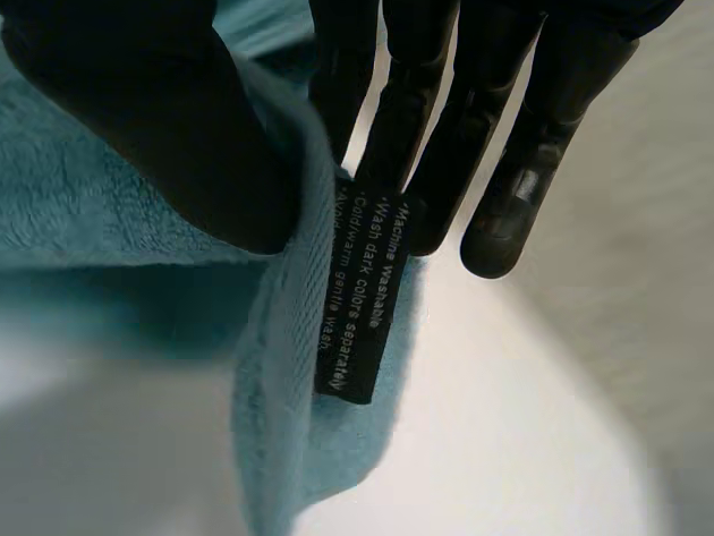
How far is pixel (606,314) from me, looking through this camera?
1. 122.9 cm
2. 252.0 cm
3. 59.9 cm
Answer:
3. 59.9 cm
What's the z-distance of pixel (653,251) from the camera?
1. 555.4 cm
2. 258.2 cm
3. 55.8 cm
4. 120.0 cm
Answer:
3. 55.8 cm
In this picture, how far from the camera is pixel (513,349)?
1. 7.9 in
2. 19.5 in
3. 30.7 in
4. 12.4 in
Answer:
2. 19.5 in
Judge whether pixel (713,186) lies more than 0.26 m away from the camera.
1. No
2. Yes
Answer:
2. Yes
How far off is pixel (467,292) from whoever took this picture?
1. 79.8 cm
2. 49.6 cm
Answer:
2. 49.6 cm
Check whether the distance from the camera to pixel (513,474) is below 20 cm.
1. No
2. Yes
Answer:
1. No
